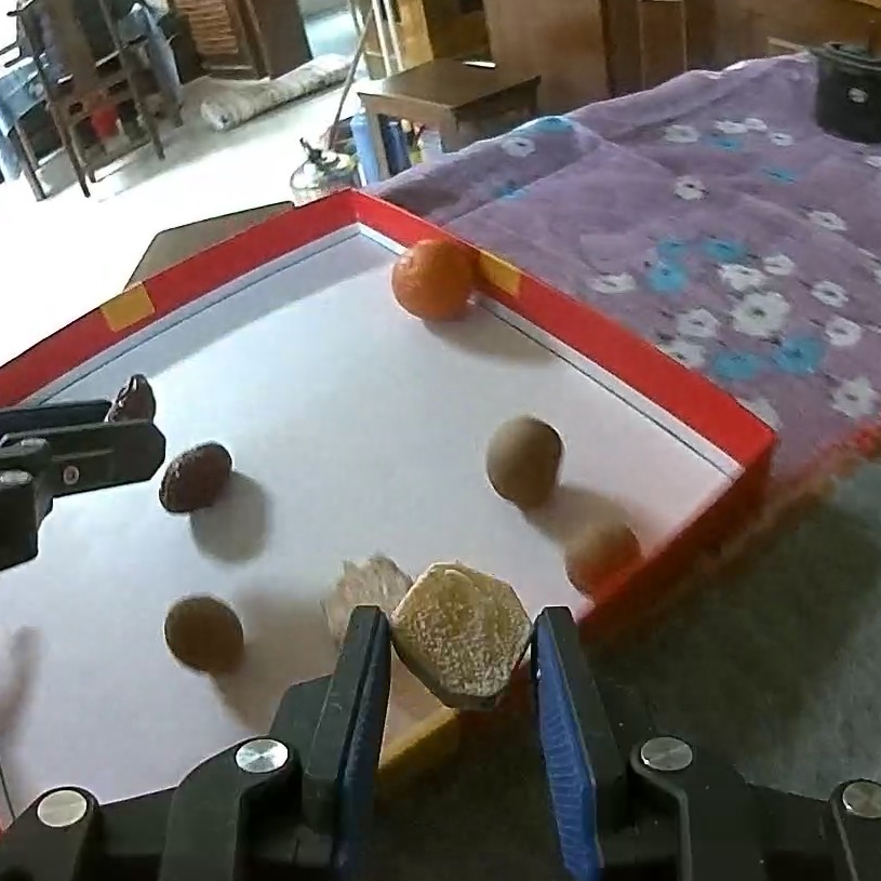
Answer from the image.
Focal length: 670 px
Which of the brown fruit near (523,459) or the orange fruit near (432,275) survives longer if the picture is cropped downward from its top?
The brown fruit
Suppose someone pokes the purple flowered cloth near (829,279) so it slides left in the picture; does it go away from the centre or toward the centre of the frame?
Toward the centre
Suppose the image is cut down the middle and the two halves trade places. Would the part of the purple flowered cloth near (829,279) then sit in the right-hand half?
No
